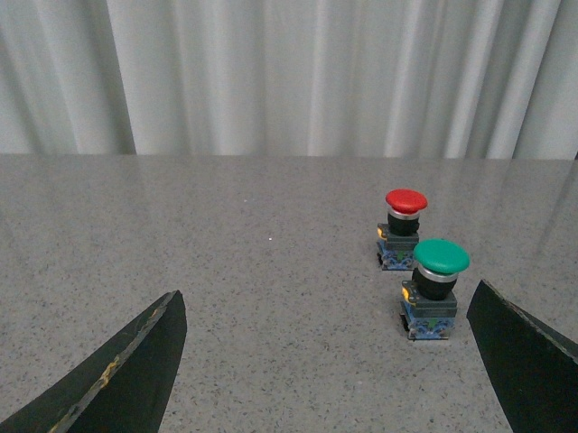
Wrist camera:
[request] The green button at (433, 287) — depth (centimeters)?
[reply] 26.5 centimeters.
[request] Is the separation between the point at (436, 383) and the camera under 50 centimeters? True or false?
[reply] True.
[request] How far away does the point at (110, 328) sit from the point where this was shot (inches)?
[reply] 11.7 inches.
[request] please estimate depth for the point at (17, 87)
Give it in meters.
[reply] 0.645 meters.
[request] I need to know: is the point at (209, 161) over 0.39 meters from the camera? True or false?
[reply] True.
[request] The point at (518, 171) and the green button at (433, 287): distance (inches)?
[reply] 18.8 inches.
